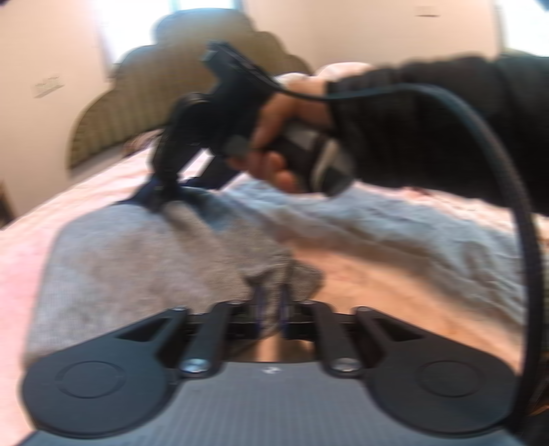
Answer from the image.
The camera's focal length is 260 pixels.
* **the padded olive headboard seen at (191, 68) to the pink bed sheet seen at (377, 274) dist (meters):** 1.72
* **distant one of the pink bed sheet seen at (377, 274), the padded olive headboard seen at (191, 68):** padded olive headboard
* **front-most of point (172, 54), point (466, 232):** point (466, 232)
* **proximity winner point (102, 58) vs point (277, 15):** point (102, 58)
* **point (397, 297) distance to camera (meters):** 0.16
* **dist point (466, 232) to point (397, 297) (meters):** 0.12
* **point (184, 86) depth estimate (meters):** 1.41
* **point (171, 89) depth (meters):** 1.36
